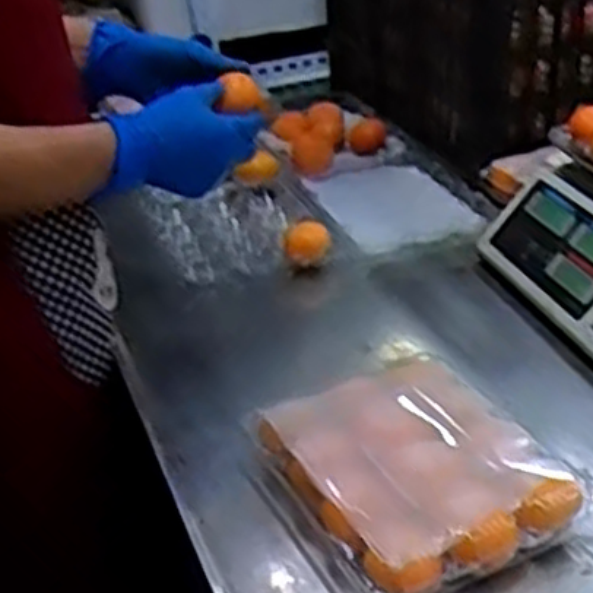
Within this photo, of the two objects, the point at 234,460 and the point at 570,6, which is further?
the point at 570,6

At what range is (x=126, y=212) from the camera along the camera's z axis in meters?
0.96

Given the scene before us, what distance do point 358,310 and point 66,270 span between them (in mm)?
283

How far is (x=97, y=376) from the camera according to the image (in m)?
0.87

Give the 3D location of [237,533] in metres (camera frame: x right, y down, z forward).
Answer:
(-0.041, 0.163, 0.656)

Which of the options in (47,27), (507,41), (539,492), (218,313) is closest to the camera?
(539,492)

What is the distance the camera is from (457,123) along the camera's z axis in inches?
44.14

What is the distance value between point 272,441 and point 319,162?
1.775ft

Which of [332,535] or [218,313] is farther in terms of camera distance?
[218,313]

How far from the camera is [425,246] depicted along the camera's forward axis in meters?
1.00

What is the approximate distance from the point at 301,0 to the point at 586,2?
47.3cm

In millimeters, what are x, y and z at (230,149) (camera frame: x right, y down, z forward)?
(-56, -122, 859)

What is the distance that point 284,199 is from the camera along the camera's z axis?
1100mm

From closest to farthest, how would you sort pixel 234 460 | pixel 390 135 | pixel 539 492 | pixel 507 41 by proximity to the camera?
pixel 539 492
pixel 234 460
pixel 507 41
pixel 390 135

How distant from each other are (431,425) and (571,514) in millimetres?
121

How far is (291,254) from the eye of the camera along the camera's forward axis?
0.99 m

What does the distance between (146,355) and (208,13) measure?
0.63 m

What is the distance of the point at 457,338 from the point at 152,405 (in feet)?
0.91

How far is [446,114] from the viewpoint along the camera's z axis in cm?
113.4

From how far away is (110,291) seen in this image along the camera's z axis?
87.8 cm

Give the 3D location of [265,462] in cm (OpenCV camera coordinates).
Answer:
(-2.2, 11.8, 68.3)

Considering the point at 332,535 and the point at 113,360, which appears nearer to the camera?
the point at 332,535

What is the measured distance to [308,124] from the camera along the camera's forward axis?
1235 millimetres
